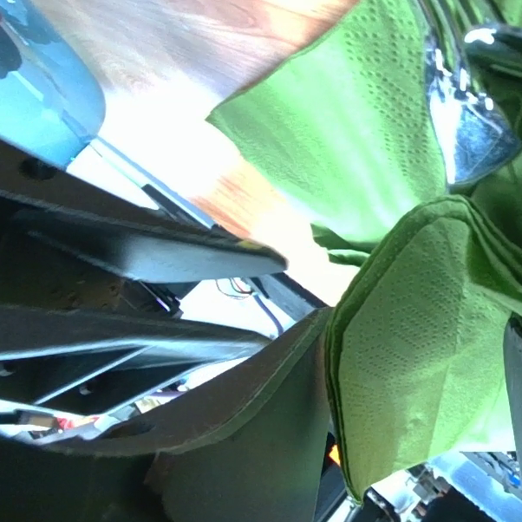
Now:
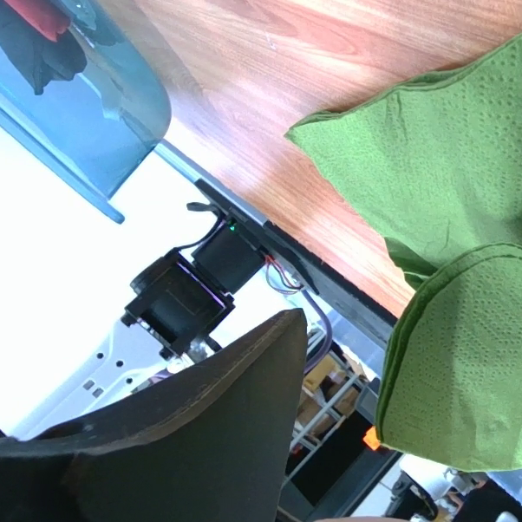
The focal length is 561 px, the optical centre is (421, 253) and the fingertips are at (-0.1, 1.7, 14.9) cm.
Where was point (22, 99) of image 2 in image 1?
out of view
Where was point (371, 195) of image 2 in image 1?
[290, 176]
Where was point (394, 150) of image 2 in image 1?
[299, 123]
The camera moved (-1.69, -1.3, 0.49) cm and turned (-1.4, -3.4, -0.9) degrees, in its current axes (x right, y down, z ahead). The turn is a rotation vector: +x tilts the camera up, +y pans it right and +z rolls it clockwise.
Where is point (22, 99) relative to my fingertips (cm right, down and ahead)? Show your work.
Match in image 1: out of view, so can't triangulate
Estimated depth ≈ 26.8 cm
Right of the camera ≈ -19.3 cm
Down from the camera ≈ -7.5 cm
Offset = (right, down, depth) − fingertips = (-19.3, -7.5, 26.8) − (-0.1, 1.7, 14.9) = (-19.2, -9.2, 11.9) cm
Between the fingers? no
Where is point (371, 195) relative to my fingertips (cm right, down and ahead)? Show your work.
Match in image 1: (290, 176)
Lens distortion: small
With the camera's turn undone = (290, 176) rotated by (1.4, 3.4, 0.9) degrees = (326, 161)
Shift in x = 326 − 371 = -45 px
Pixels from centre = 326 − 421 = -95 px
Depth = (focal length × move right − pixels from centre × move ahead) / shift = (561 × (-1.69) − (-95) × 0.49) / (-45) = (-948.09 − (-46.55)) / (-45) = -901.54 / (-45) = 20.0 cm
Right of the camera = (x − centre x) × depth / focal length = (371 − 421) × 20.0 / 561 = -1.8 cm
Down from the camera = (y − centre y) × depth / focal length = (195 − 253) × 20.0 / 561 = -2.1 cm
Offset = (right, down, depth) − fingertips = (-1.8, -2.1, 20.0) − (-0.1, 1.7, 14.9) = (-1.7, -3.8, 5.1) cm
Between the fingers? no
